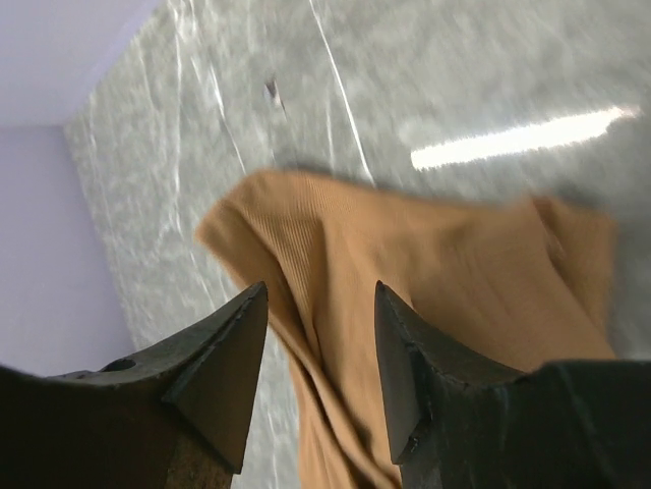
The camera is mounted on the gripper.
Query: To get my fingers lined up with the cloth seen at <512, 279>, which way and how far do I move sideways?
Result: right by 6.7cm
